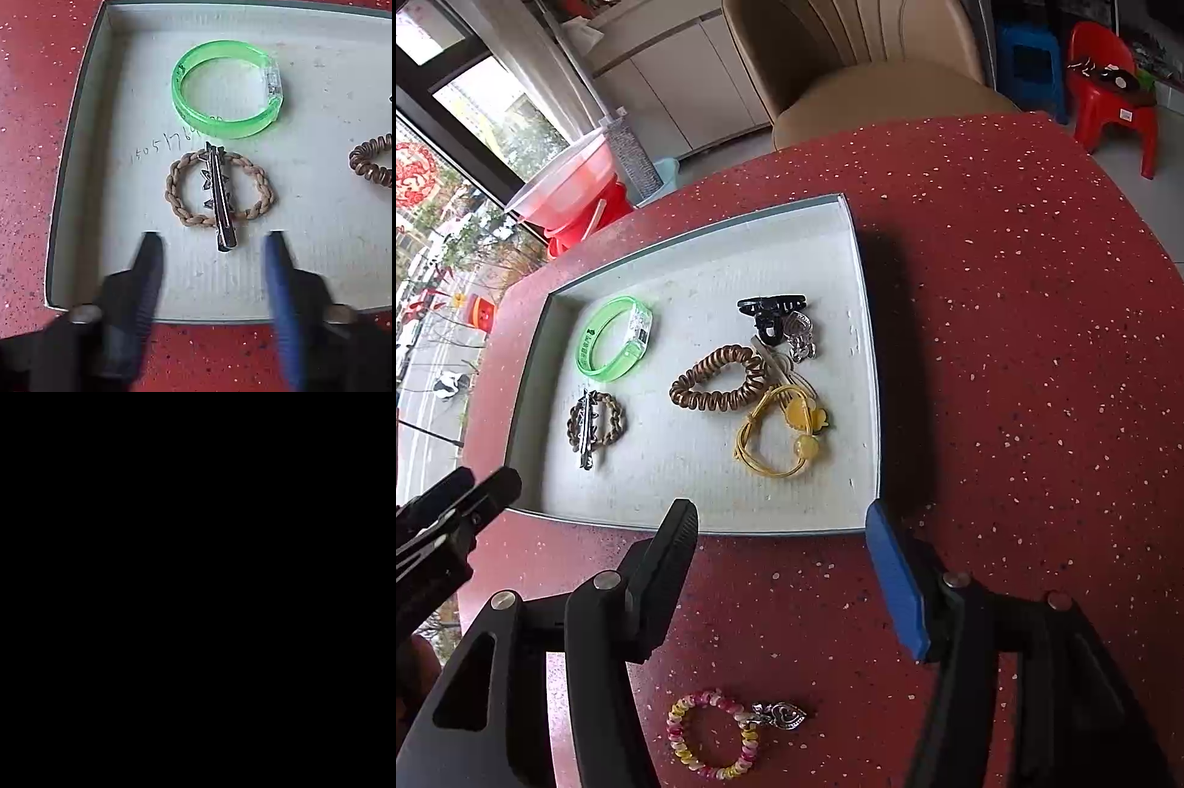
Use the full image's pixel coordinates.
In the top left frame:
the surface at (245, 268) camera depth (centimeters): 21
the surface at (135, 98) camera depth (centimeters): 25
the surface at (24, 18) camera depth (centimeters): 29
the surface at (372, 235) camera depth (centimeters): 21
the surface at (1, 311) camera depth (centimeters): 20
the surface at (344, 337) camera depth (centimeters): 7
